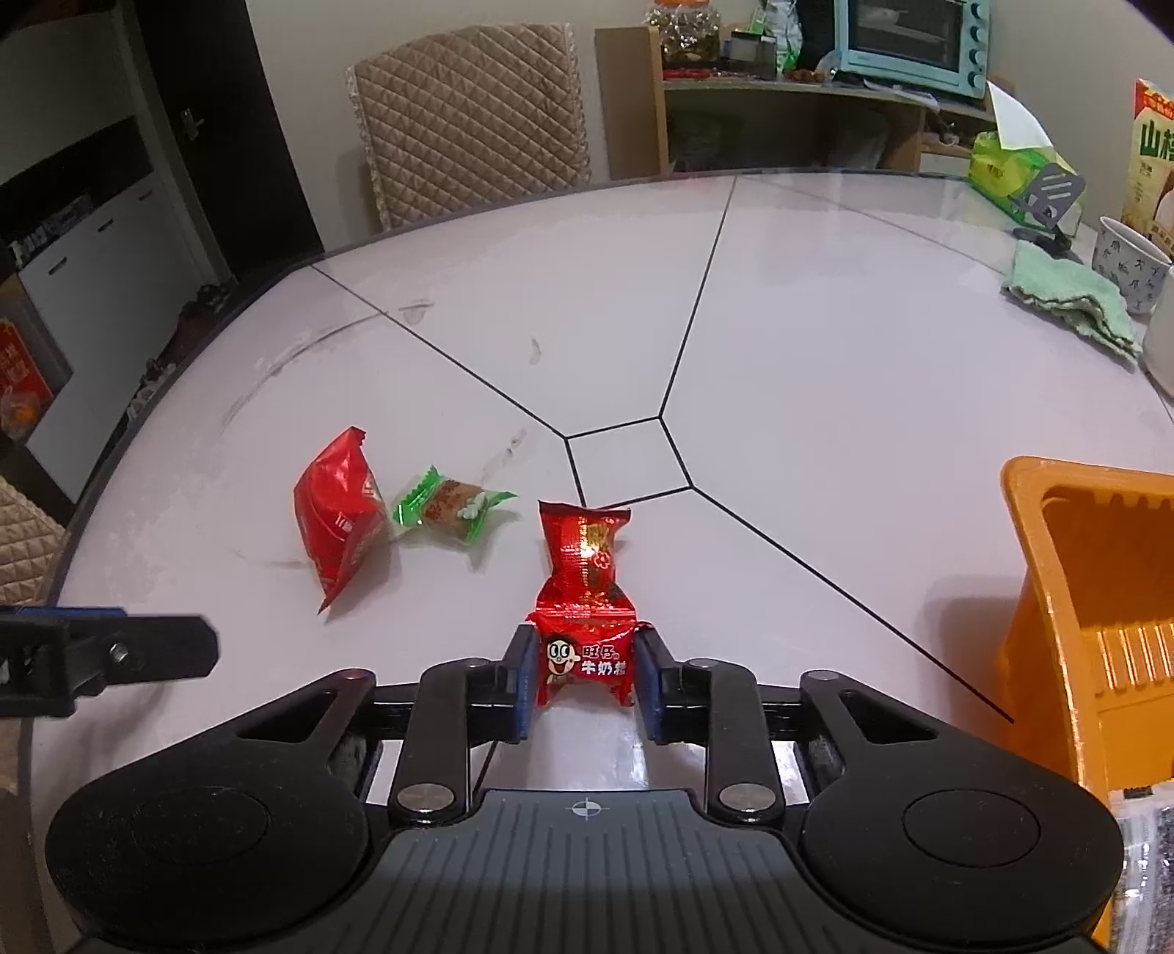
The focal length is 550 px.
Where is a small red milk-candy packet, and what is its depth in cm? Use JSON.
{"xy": [585, 566], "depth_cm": 18.0}
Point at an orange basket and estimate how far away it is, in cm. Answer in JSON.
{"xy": [1057, 580], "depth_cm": 10.2}
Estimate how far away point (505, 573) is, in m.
0.206
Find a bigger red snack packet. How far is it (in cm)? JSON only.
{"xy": [338, 514], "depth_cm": 19.0}
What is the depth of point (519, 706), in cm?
9.2
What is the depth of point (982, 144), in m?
0.421
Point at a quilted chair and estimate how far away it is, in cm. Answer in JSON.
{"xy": [470, 116], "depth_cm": 82.4}
